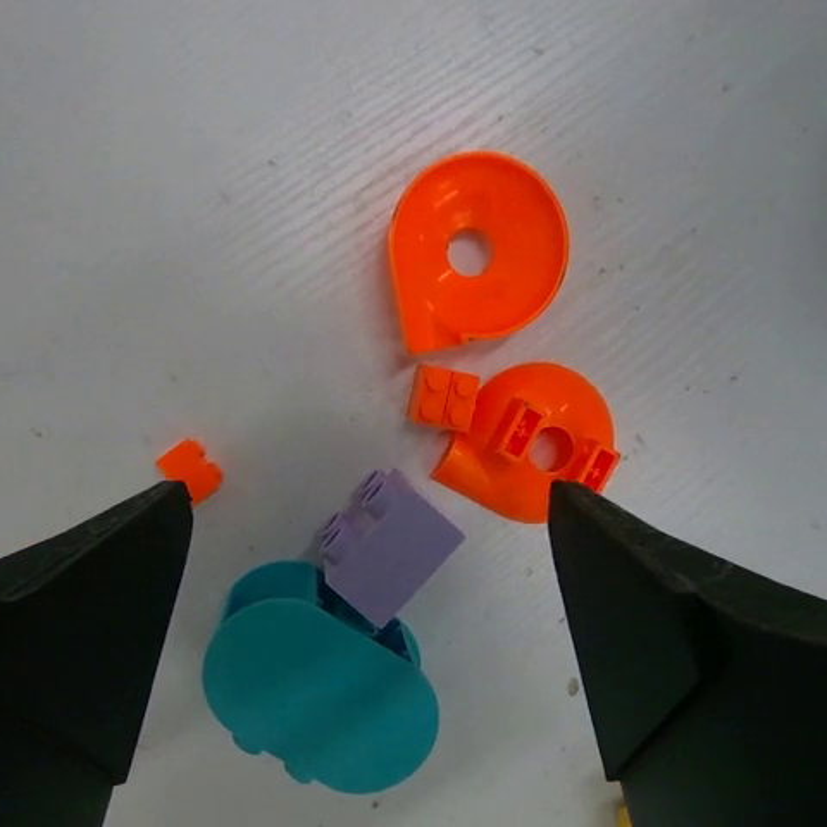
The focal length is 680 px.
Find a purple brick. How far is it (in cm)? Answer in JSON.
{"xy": [388, 541], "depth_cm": 16.5}
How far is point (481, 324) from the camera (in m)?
0.179
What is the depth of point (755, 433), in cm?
20.6
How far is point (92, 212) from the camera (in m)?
0.178
